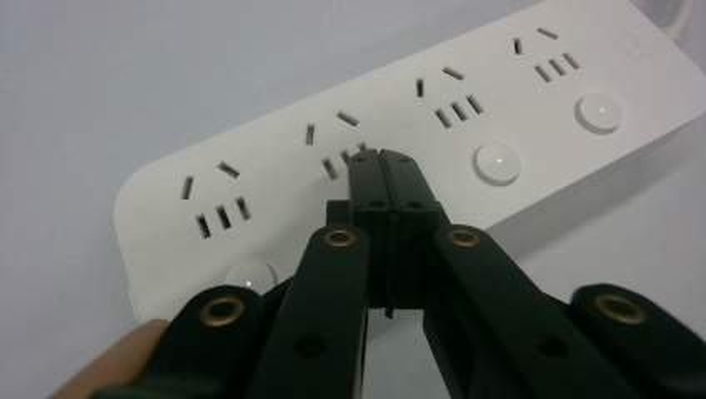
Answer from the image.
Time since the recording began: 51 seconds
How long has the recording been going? 51 seconds
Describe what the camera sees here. A white power strip with several groups of sockets and round buttons lies diagonally on a pale surface. A black gripper with brass-colored rings at its joints reaches in from the bottom, in front of the strip. Part of what looks like a finger or hand shows at the lower left.
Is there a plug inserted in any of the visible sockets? No, none is plugged in.
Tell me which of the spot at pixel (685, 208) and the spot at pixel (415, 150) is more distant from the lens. The more distant is the spot at pixel (685, 208).
